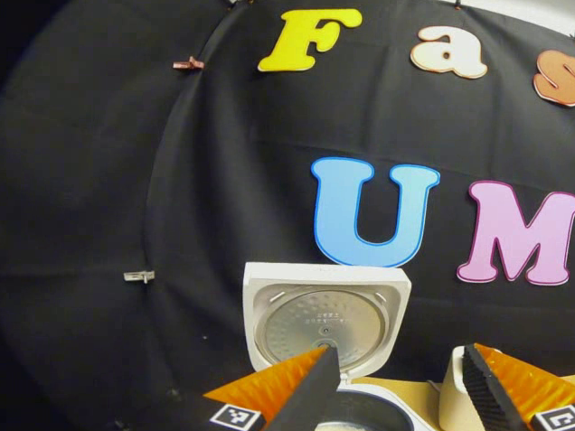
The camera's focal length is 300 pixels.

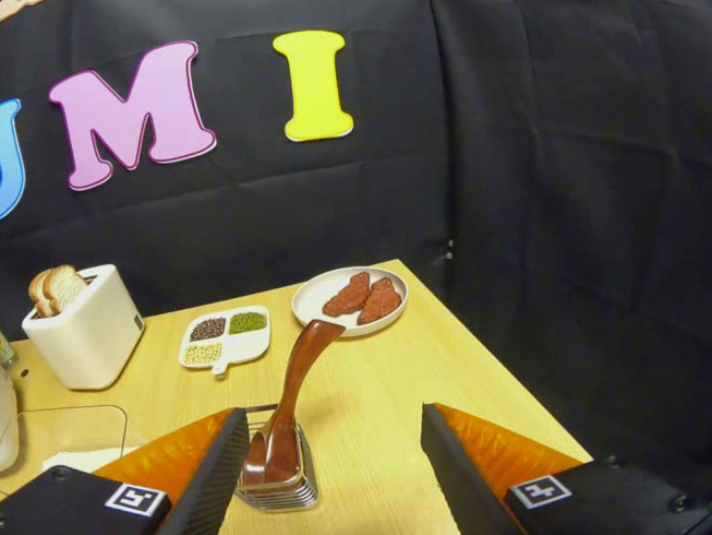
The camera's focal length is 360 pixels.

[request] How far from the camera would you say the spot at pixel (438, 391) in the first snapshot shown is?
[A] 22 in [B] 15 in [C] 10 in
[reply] [A]
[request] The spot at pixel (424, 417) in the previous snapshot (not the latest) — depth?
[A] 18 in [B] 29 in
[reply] [A]
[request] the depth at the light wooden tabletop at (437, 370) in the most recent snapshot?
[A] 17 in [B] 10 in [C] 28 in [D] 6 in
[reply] [A]
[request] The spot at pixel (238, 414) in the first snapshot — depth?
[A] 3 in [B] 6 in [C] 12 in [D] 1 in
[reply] [A]
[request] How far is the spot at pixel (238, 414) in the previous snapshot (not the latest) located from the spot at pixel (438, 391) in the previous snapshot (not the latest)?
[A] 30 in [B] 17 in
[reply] [A]
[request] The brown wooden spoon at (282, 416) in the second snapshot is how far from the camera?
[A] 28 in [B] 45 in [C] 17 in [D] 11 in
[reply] [D]
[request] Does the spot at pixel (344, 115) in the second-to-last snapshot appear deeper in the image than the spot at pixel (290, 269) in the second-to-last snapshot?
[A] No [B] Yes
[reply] [B]
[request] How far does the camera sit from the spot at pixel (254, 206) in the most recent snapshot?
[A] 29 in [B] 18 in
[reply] [A]
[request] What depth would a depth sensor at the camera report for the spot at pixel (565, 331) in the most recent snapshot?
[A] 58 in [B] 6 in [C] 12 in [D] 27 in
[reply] [D]
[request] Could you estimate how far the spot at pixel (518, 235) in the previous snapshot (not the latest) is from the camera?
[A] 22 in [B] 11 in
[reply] [A]
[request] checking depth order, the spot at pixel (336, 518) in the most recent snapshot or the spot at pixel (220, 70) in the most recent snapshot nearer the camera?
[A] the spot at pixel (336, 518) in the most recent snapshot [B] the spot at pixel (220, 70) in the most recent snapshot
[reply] [A]
